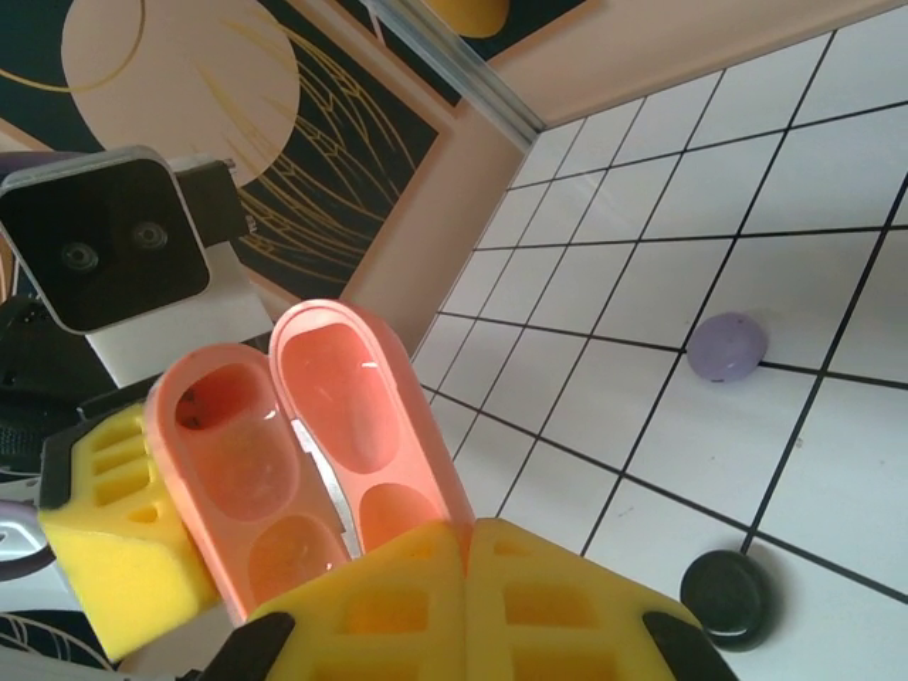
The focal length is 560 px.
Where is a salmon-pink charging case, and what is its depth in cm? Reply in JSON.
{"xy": [247, 490], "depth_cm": 10.5}
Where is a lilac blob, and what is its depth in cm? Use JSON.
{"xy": [727, 348], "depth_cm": 35.7}
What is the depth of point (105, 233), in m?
0.148
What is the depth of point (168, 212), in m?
0.154
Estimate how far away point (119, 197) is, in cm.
14.7
